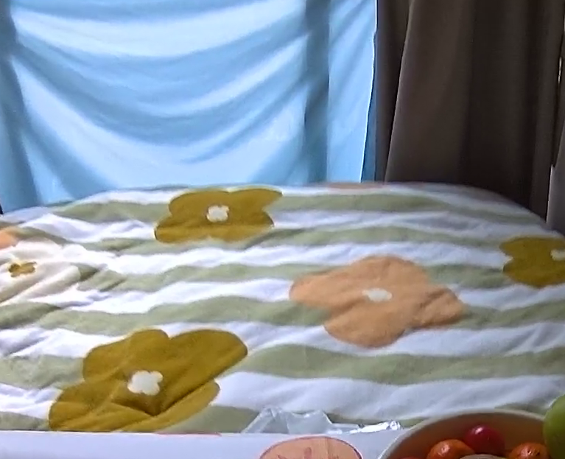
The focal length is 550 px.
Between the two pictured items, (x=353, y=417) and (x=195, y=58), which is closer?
(x=353, y=417)

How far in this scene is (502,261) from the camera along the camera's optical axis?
3.381ft

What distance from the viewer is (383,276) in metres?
0.98

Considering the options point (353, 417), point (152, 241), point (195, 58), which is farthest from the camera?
point (195, 58)

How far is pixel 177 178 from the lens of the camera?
1.64m

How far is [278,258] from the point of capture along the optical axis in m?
1.05

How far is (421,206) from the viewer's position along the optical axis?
1.23 m

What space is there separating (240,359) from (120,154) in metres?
1.02

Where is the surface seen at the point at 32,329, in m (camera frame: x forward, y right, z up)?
(0.885, -0.441, -0.156)

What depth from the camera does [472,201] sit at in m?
1.31

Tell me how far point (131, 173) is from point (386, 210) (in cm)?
81.1

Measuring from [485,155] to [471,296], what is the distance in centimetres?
70.0

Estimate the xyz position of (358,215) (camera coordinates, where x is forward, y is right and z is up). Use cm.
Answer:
(119.1, 16.3, 3.2)

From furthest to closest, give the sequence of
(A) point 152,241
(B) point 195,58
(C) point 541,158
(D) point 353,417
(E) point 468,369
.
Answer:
(B) point 195,58 > (C) point 541,158 > (A) point 152,241 > (E) point 468,369 > (D) point 353,417

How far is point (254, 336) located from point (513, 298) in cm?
46.1

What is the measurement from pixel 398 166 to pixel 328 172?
245mm

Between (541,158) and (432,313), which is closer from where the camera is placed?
(432,313)

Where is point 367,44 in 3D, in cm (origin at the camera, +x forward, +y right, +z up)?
(153.1, 23.2, 54.7)

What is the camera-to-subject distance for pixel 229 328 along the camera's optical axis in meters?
0.84

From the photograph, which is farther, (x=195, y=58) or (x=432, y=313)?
(x=195, y=58)

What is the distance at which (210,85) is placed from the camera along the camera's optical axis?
155.3 centimetres

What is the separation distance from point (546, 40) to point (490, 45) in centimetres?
15.2

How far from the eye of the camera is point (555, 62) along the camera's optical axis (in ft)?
4.24
